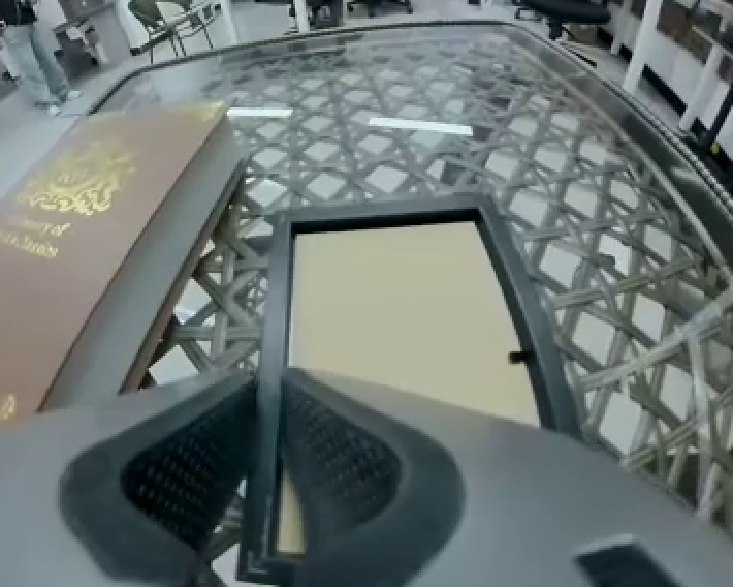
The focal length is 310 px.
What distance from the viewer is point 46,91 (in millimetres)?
1380

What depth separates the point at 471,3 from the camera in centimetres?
247.1

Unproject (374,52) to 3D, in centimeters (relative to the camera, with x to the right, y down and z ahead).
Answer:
(2.7, -28.0, 30.8)

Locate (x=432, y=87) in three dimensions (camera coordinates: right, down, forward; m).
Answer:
(0.074, -0.189, 0.264)

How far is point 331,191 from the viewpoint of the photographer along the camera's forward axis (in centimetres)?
19.3

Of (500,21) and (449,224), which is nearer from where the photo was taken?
(449,224)

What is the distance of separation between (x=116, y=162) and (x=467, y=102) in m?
0.28

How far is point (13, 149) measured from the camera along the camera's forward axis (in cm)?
131.2

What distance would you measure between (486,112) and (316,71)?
7.35 inches

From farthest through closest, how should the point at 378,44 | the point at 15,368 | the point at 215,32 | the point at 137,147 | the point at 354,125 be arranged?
the point at 215,32, the point at 378,44, the point at 354,125, the point at 137,147, the point at 15,368

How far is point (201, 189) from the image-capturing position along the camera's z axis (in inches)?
5.54

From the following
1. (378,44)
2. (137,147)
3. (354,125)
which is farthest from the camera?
(378,44)

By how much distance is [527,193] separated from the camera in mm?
194

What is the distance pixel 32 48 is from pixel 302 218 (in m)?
3.37

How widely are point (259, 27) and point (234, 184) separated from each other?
323.9 centimetres

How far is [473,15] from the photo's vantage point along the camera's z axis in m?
2.26

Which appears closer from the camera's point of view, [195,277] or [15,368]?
[15,368]

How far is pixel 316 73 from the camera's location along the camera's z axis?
283mm

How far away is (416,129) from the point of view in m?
0.23

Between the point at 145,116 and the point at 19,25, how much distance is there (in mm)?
3219

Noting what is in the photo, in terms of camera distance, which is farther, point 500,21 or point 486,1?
point 486,1

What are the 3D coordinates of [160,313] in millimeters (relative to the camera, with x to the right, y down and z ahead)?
(-96, 14, 128)

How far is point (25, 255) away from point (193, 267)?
3.42 inches
